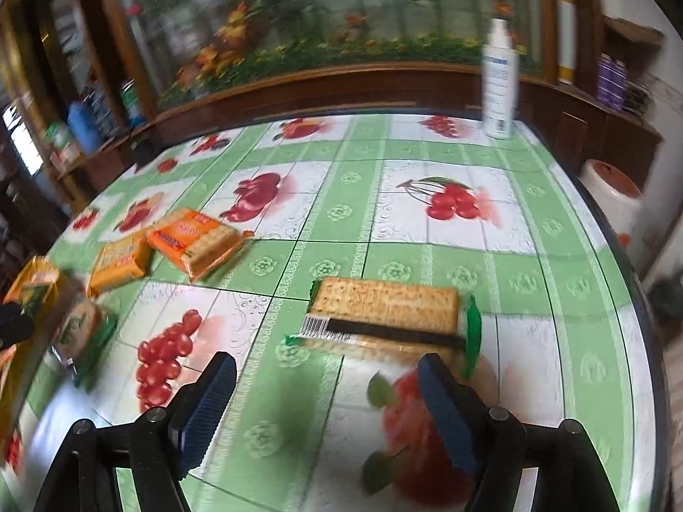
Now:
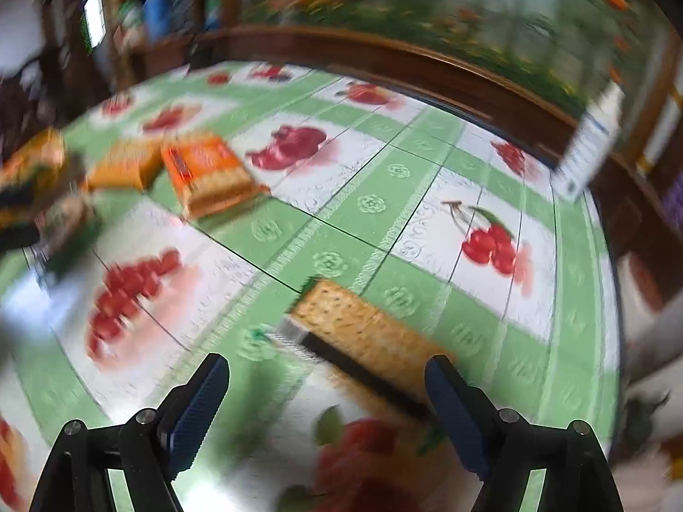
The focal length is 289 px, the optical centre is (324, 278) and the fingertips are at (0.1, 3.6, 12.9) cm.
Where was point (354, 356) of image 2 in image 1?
[374, 321]
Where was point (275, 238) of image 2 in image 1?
[273, 268]
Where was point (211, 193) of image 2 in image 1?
[206, 253]
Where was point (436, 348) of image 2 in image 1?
[438, 289]
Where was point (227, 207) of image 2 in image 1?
[224, 259]
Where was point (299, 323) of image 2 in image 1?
[319, 316]
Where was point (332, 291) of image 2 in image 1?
[335, 283]
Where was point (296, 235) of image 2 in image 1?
[289, 260]
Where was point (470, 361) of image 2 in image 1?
[473, 292]
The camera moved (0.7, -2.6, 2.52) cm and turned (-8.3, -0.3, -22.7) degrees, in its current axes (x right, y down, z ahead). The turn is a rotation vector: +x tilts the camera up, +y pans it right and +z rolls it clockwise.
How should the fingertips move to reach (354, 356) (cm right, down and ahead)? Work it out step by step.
In image 1: (374, 321)
Lens distortion: small
Without the rotation = (374, 321) rotated by (8.3, 0.3, 22.7) degrees = (363, 296)
Disparity in y = 296 - 356 = -60 px
Pixels from centre = 296 - 278 = 18 px
Depth = (focal length * move down - pixels from centre * move ahead) / disparity = (289 * (-2.6) - 18 * 2.52) / (-60) = (-751.4 - 45.36) / (-60) = -796.76 / (-60) = 13.3 cm
Right of the camera = (x - centre x) * depth / focal length = (354 - 324) * 13.3 / 289 = 1.4 cm
Down from the camera = (y - centre y) * depth / focal length = (356 - 278) * 13.3 / 289 = 3.6 cm
Offset = (right, down, depth) - fingertips = (1.4, 3.6, 13.3) - (0.1, 3.6, 12.9) = (1.3, 0.0, 0.4) cm
Would the fingertips close on that exact spot? yes
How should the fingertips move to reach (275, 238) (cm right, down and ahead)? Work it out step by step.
In image 1: (273, 268)
Lens distortion: small
Without the rotation = (273, 268) rotated by (8.3, 0.3, 22.7) degrees = (290, 208)
Disparity in y = 208 - 238 = -30 px
Pixels from centre = 208 - 278 = -70 px
Depth = (focal length * move down - pixels from centre * move ahead) / disparity = (289 * (-2.6) - (-70) * 2.52) / (-30) = (-751.4 - (-176.4)) / (-30) = -575 / (-30) = 19.2 cm
Right of the camera = (x - centre x) * depth / focal length = (275 - 324) * 19.2 / 289 = -3.3 cm
Down from the camera = (y - centre y) * depth / focal length = (238 - 278) * 19.2 / 289 = -2.7 cm
Offset = (right, down, depth) - fingertips = (-3.3, -2.7, 19.2) - (0.1, 3.6, 12.9) = (-3.4, -6.3, 6.3) cm
Would the fingertips close on that exact spot? no
